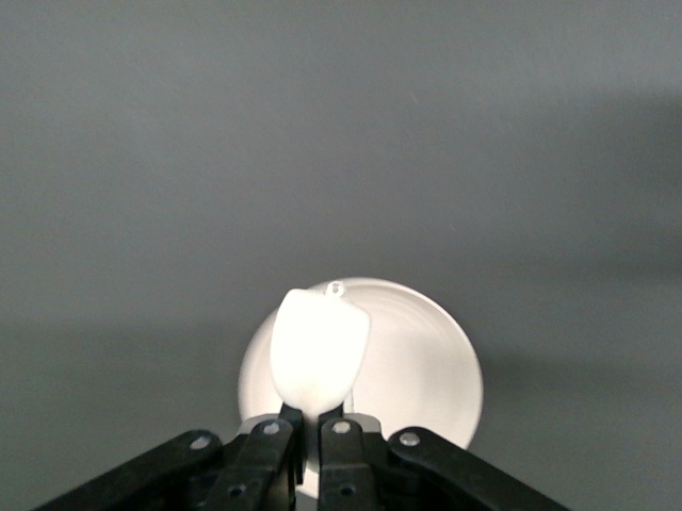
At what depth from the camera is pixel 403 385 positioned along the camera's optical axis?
1.215ft

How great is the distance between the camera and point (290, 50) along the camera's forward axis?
1.109ft

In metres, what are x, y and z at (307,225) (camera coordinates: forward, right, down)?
(0.355, -0.032, -0.030)

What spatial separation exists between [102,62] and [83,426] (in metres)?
0.32

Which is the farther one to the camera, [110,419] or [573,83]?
[110,419]

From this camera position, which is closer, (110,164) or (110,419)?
(110,164)

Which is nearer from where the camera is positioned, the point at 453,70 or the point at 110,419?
the point at 453,70

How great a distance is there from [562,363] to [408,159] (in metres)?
0.23

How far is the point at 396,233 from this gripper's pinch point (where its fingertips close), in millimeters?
218

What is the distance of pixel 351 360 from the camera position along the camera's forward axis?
5.54 inches

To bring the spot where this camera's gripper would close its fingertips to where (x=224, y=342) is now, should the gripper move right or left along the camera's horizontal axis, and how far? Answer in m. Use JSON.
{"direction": "left", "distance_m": 0.096}

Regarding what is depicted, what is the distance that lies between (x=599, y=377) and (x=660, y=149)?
0.21 meters

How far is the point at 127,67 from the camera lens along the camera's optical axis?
337 millimetres

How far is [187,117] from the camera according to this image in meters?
0.34

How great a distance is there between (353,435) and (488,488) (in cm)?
3.8

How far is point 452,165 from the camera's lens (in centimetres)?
35.1

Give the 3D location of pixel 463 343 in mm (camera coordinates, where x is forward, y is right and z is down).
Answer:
(343, 99, 69)

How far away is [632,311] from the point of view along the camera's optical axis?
0.37m

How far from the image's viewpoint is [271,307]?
0.36 metres

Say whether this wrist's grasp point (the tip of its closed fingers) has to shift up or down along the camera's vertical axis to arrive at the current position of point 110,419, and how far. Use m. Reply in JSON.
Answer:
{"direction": "down", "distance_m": 0.084}

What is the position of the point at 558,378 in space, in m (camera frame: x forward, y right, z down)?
(0.376, 0.197, 0.109)

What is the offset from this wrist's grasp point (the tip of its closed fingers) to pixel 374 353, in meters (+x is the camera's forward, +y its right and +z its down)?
(0.202, 0.037, 0.021)

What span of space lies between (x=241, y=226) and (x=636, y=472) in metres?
0.43

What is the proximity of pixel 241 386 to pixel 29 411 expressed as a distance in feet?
0.65

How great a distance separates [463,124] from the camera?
34.6 centimetres
